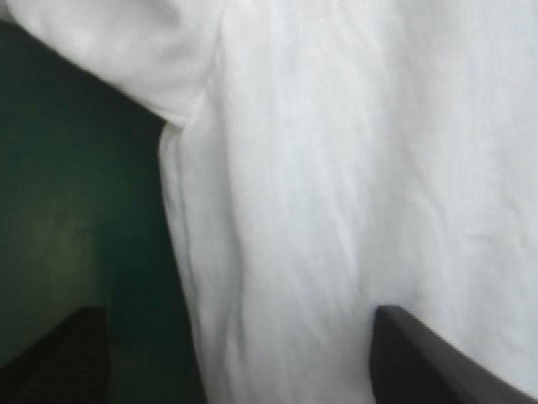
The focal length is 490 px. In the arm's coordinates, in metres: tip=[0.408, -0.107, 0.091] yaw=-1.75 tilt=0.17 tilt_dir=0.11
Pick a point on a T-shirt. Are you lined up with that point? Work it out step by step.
T-shirt: at (359, 148)
Spot straight below the gripper: (245, 340)
Gap right in the picture ≈ 0.028 m
Gap up in the picture ≈ 0.046 m
Picture right, in the arm's axes = (cos(yaw), sin(yaw)) = (cos(-1.75), sin(-1.75)) = (-0.178, -0.984)
Picture up, in the arm's axes = (-sin(yaw), cos(yaw)) = (0.984, -0.178)
Move = gap right × picture right + gap up × picture up = 0.028 × (-0.178, -0.984) + 0.046 × (0.984, -0.178) = (0.040, -0.036) m
Goal = tip + move = (0.408, -0.107) + (0.040, -0.036) = (0.448, -0.143) m
Distance to move = √(0.040² + (-0.036)²) = 0.054 m
Lined up (within 0.02 m)? 0.054 ≥ 0.02, so no
